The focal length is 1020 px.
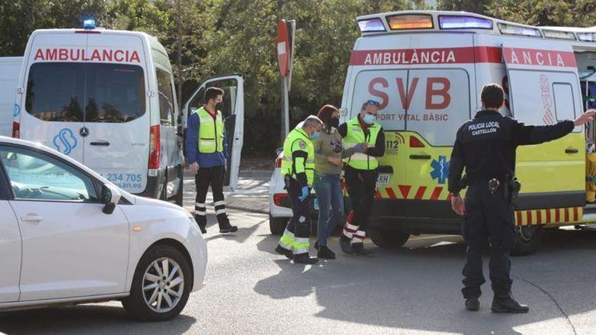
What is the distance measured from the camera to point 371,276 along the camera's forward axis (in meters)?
10.0

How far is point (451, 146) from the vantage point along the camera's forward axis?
1098cm

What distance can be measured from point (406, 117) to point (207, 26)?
1848cm

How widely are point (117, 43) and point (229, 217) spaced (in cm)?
413

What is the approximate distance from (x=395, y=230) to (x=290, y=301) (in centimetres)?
319

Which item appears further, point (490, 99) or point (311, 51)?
point (311, 51)

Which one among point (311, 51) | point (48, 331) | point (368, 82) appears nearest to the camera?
point (48, 331)

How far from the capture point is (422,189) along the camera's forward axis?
11023 mm

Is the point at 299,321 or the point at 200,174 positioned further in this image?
the point at 200,174

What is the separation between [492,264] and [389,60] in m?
3.83

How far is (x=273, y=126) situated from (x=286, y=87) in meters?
18.6

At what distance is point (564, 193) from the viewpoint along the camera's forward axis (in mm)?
11656

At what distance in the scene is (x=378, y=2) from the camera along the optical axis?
28266 mm

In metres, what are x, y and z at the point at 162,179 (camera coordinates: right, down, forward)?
(-1.73, 0.15, 13.10)

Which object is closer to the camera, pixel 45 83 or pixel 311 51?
pixel 45 83

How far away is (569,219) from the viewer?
11.8 m

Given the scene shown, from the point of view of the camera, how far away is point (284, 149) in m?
10.9

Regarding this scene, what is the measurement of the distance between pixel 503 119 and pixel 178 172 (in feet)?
25.5

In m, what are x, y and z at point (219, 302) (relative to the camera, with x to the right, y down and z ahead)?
(-0.66, 1.13, 8.58)

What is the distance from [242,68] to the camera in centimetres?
2667

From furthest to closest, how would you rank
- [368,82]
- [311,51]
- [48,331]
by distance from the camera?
[311,51]
[368,82]
[48,331]

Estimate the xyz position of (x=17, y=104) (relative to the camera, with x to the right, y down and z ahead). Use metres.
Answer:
(-3.40, -0.77, 12.41)

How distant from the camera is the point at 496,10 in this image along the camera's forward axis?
25047 mm
